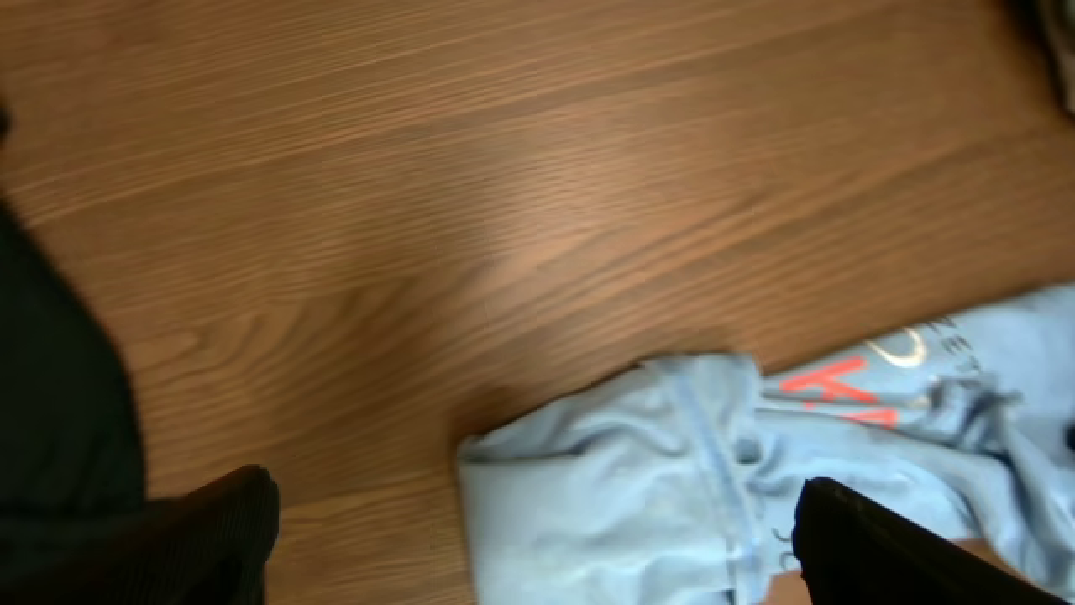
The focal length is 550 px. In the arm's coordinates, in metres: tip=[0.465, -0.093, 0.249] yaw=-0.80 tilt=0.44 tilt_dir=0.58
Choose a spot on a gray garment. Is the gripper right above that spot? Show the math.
Gray garment: at (632, 488)
Spot straight below the gripper: (501, 345)
Error right in the picture ≈ 0.075 m
Error up in the picture ≈ -0.079 m
Picture right, in the arm's axes = (cos(yaw), sin(yaw)) = (cos(-0.80), sin(-0.80)) = (0.697, -0.717)
Picture up, in the arm's axes = (-sin(yaw), cos(yaw)) = (0.717, 0.697)
Move = error right · picture right + error up · picture up = 0.075 · (0.697, -0.717) + (-0.079) · (0.717, 0.697) = (-0.004, -0.109) m
New position = tip + move = (0.465, -0.093) + (-0.004, -0.109) = (0.461, -0.202) m
Distance to move = √((-0.004)² + (-0.109)²) = 0.109 m
Lined up (within 0.02 m)? 0.109 ≥ 0.02, so no
